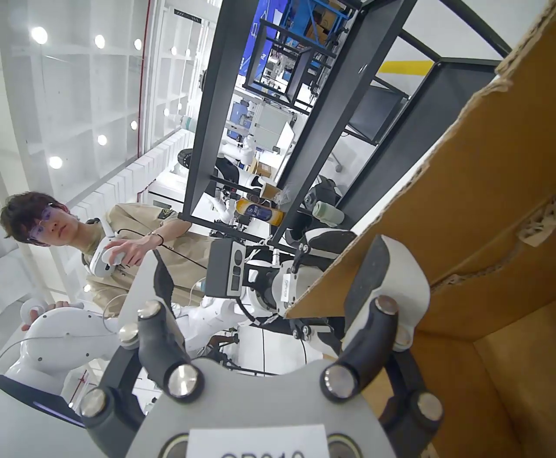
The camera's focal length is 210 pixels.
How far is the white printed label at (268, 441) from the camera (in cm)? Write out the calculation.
True size ~ 3.6 cm
Endpoints: (188, 441), (326, 441)
Size in the image = 326 - 188 = 138 px
Distance = focal length * true size / size in the image = 210 * 3.6 / 138 = 5.5 cm
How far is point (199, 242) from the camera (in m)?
0.842
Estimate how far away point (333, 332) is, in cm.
22.5
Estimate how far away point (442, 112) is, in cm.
64.7
